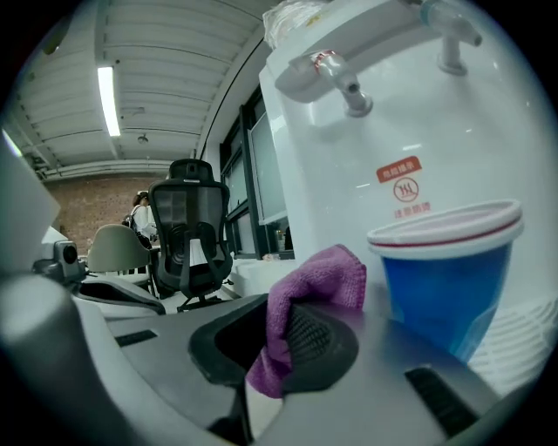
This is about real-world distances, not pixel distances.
- If I drew a straight line from pixel (288, 301) to pixel (227, 196), how long would it be?
- About 910 millimeters.
- Pixel (238, 150) and pixel (227, 196): which is further from the camera?
- Pixel (238, 150) sits farther back.
- What's the camera depth reading for pixel (267, 152)?
- Somewhere near 1233 millimeters.
- depth from camera for pixel (275, 244)
- It's roughly 1346 millimeters from the lens.
- What distance is pixel (319, 153) from the camera at?
- Estimated at 118 millimeters.
- Less than 60 millimeters between the lens and pixel (288, 301)?
- No
